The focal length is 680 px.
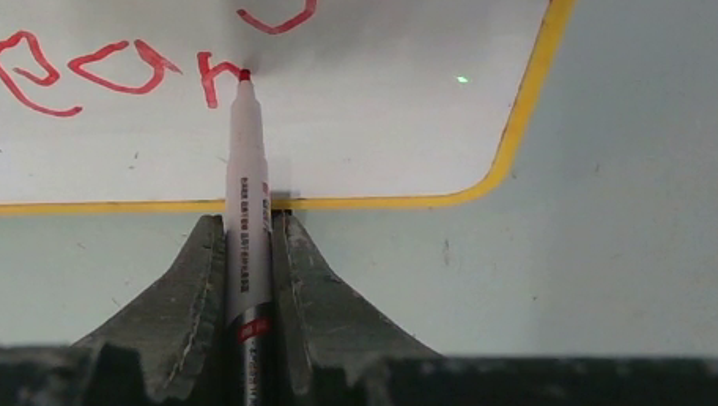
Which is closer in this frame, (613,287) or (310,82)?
(310,82)

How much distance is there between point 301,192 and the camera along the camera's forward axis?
23.4cm

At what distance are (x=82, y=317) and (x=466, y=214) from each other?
0.15 meters

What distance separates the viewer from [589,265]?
272mm

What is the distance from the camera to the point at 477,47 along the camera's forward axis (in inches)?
7.14

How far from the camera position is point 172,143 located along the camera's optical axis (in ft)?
0.68

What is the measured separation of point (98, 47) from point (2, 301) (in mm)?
137

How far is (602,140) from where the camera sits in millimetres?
267

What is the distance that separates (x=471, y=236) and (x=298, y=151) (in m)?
0.09

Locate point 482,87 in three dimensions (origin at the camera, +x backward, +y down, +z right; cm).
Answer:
(-19.4, -3.3, 3.4)

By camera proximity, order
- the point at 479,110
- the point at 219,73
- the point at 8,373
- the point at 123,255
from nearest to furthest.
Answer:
1. the point at 8,373
2. the point at 219,73
3. the point at 479,110
4. the point at 123,255

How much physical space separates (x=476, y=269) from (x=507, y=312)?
0.02 meters

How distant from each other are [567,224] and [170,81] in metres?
0.16

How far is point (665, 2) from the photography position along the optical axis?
26.2cm

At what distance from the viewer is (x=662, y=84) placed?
0.27m

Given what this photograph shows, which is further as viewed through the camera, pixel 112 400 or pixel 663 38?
pixel 663 38

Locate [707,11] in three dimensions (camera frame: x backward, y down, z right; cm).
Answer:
(-26.4, -7.1, 12.6)

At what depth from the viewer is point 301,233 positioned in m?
0.13

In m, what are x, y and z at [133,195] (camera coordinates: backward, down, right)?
(-0.229, -0.002, -0.079)

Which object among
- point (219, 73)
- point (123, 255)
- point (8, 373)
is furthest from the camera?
point (123, 255)

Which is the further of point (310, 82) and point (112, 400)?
point (310, 82)

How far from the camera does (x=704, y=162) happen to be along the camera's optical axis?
0.27 meters

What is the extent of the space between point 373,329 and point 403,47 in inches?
4.30
